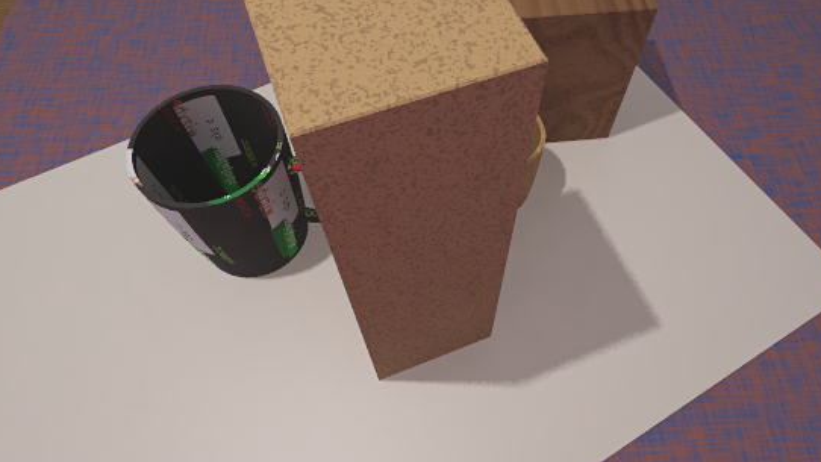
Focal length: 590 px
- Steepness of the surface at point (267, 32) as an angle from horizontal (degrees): 1 deg
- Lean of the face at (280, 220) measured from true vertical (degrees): 4 deg
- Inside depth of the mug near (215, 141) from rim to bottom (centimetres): 10.4 cm
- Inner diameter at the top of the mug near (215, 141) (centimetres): 8.3 cm
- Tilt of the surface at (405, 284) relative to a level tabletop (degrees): 90 deg
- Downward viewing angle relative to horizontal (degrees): 61 deg
